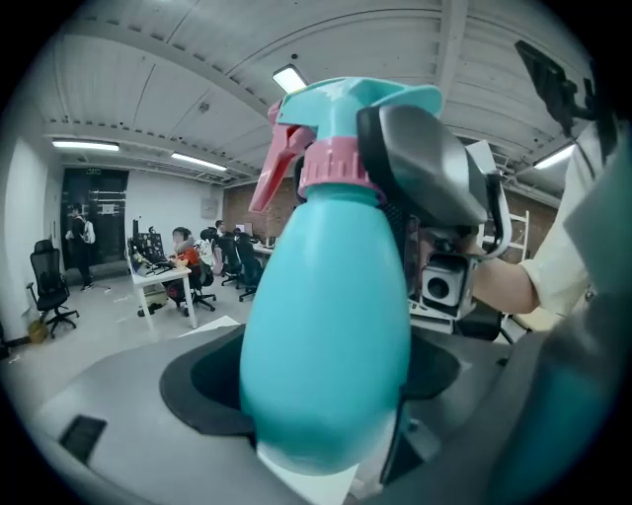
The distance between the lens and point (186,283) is 4.5 feet.
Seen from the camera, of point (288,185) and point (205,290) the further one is point (288,185).
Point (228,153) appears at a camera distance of 9.1 feet.
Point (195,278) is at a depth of 5.6 feet.
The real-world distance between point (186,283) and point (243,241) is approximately 3.4 feet.
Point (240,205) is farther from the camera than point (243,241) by 6.9 feet.
